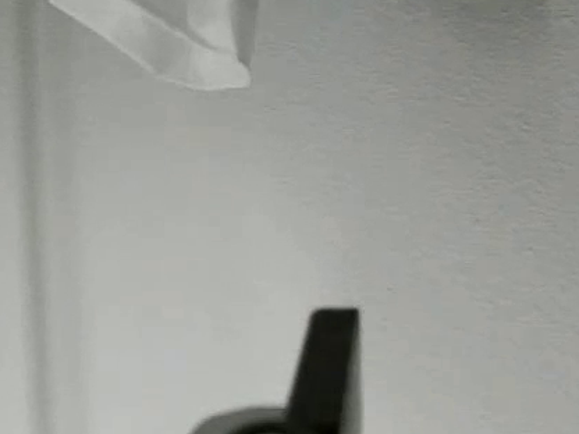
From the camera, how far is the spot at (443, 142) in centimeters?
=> It's 66.1 cm away.
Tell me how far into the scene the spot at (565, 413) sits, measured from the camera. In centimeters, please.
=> Close to 61.5 cm.
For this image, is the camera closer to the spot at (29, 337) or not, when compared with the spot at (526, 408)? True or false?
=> False.
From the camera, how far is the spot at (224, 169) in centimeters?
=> Approximately 72.5 cm.
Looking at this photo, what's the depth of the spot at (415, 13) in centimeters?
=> Around 67.6 cm.
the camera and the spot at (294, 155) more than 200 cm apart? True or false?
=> False.
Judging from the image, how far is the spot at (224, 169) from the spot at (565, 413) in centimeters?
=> About 28.7 cm, straight-line.
